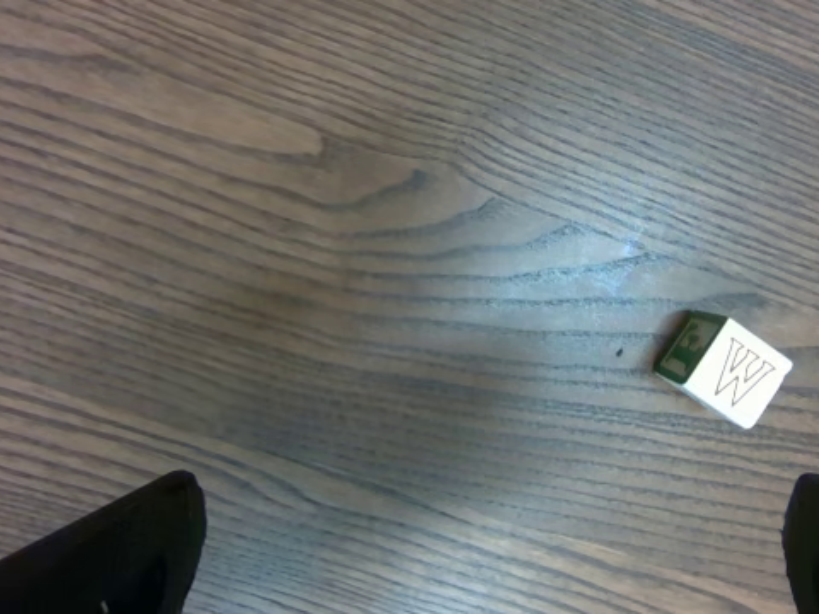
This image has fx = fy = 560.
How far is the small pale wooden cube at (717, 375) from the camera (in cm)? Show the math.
Real size ≈ 3.0 cm
Opposite edges: (700, 401), (748, 331)
Size in pixels = √((748 - 700)² + (401 - 331)²) = 85 px
Distance = focal length · real size / size in pixels = 560 · 3.0 / 85 = 19.8 cm
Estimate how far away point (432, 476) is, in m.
0.22
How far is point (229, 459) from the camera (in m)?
0.21
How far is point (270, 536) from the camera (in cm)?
21.4
